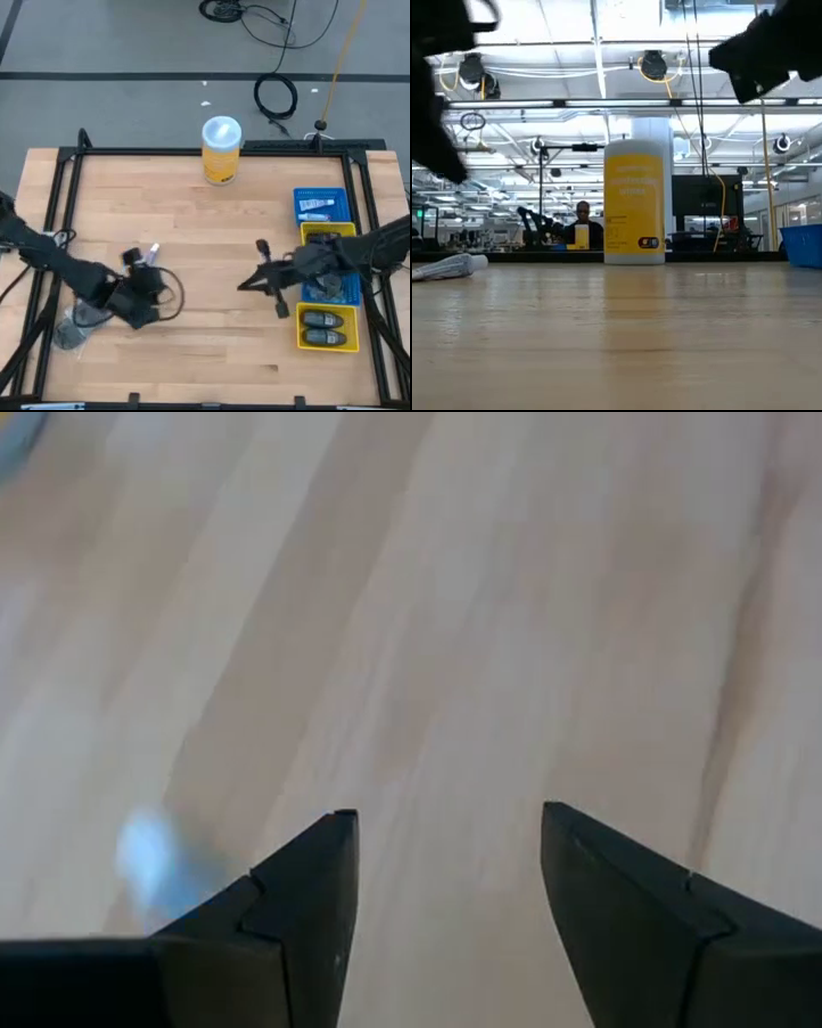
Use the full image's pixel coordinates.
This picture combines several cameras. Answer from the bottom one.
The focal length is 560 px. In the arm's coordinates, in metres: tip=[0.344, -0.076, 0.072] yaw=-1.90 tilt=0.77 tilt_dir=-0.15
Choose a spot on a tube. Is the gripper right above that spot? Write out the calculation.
Tube: at (151, 854)
Spot straight below the gripper: (468, 878)
Offset right in the picture ≈ -0.108 m
Offset up in the picture ≈ 0.009 m
Picture right, in the arm's axes = (cos(yaw), sin(yaw)) = (cos(-1.90), sin(-1.90)) = (-0.323, -0.946)
Picture up, in the arm's axes = (-sin(yaw), cos(yaw)) = (0.946, -0.323)
Move = offset right · picture right + offset up · picture up = -0.108 · (-0.323, -0.946) + 0.009 · (0.946, -0.323) = (0.043, 0.099) m
Target = tip + move = (0.344, -0.076) + (0.043, 0.099) = (0.387, 0.023) m
Distance to move = √(0.043² + 0.099²) = 0.108 m
Lined up (within 0.02 m)? 0.108 ≥ 0.02, so no
